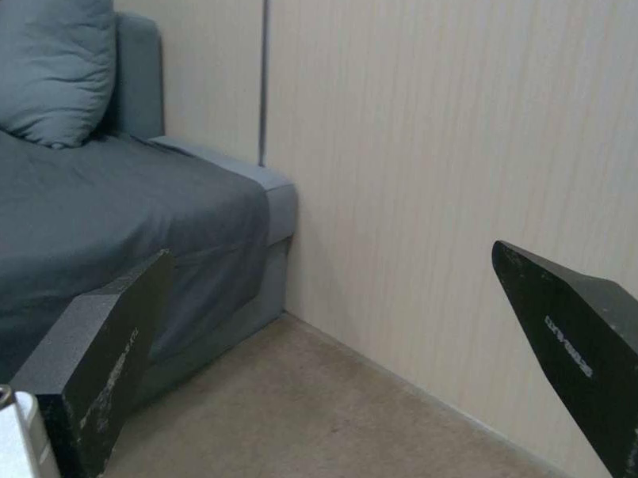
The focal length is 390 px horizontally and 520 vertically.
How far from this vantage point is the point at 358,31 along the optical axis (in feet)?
2.619

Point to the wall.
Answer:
(474,123)

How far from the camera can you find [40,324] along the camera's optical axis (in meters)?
0.489

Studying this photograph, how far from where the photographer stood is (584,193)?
0.626m

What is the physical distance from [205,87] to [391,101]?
1.828 ft

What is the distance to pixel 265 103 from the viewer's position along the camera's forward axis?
0.965m

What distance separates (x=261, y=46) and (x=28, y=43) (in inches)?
26.27

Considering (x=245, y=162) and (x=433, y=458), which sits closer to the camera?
(x=433, y=458)

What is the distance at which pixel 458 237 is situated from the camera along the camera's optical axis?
752 millimetres

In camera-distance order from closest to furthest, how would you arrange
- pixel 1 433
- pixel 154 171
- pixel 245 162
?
1. pixel 1 433
2. pixel 154 171
3. pixel 245 162

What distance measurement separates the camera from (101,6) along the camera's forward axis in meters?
1.041

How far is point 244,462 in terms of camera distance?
656 millimetres

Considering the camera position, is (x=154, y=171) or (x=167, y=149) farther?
(x=167, y=149)

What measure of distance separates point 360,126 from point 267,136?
26.5 centimetres

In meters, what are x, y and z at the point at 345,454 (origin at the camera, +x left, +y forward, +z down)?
(-0.047, 0.695, 0.295)

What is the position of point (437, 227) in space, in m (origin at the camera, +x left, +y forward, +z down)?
(-0.234, 0.773, -0.016)

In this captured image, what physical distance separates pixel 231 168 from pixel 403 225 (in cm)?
42.8

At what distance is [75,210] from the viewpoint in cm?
61.8
